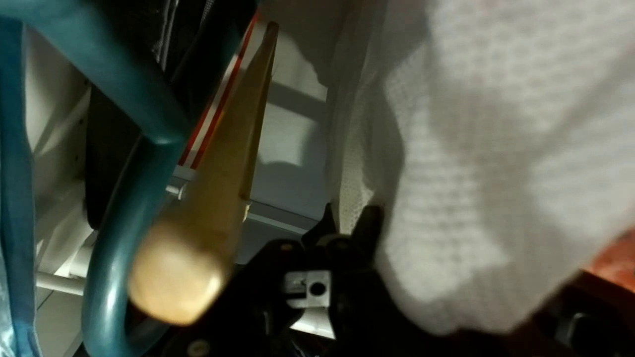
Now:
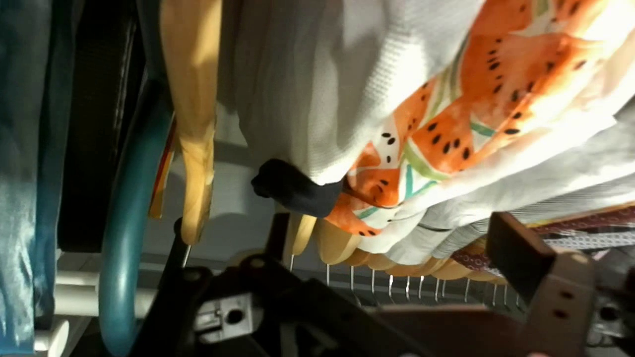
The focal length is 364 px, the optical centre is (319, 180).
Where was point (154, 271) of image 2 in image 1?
hidden
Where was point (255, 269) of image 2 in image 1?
on the gripper
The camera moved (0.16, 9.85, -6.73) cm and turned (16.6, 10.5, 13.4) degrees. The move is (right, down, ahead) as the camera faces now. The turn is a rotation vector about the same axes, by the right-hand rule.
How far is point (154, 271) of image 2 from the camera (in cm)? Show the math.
Match in image 1: hidden, so can't triangulate
Estimated depth: about 52.1 cm
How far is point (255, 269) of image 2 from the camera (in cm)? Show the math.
Match in image 1: it moves with the camera, so can't triangulate
Estimated depth: about 11.6 cm
